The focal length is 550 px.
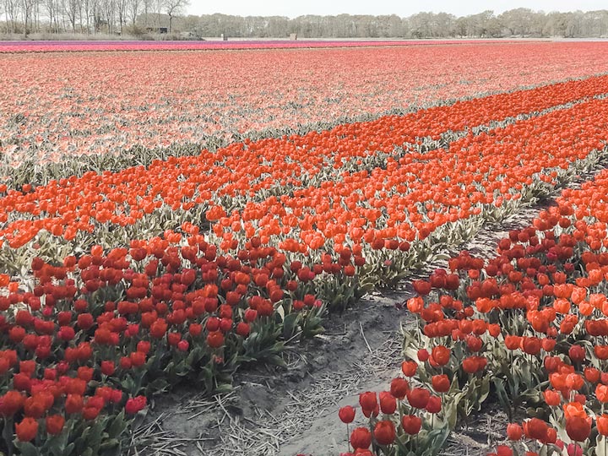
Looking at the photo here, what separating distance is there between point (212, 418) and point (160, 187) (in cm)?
366

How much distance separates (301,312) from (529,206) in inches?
185

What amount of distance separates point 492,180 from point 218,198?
360 centimetres

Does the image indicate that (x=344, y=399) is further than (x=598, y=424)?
Yes

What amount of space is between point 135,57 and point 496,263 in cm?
3586

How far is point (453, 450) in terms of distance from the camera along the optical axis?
115 inches

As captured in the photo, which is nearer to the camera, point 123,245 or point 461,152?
point 123,245

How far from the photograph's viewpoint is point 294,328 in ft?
12.8

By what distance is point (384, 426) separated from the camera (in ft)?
7.51

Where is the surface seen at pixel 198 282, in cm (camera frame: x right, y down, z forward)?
(-82, 43, 429)

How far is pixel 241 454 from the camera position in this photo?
299 cm

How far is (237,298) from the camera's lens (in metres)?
3.54

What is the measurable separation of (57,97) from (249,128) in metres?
8.21

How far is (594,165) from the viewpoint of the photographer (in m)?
10.1

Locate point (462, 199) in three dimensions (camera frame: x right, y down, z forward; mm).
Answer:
(1769, -316, 6141)

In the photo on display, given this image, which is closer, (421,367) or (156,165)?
(421,367)

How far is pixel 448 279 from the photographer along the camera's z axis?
3867 mm

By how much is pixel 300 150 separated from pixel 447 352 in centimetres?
627

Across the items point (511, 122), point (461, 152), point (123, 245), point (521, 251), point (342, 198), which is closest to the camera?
point (521, 251)

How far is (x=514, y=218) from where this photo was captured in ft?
23.1

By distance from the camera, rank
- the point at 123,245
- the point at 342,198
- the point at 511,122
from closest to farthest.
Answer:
1. the point at 123,245
2. the point at 342,198
3. the point at 511,122

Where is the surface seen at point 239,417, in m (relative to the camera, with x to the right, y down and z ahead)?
(-0.38, 1.12, 3.26)

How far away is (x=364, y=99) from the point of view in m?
18.8
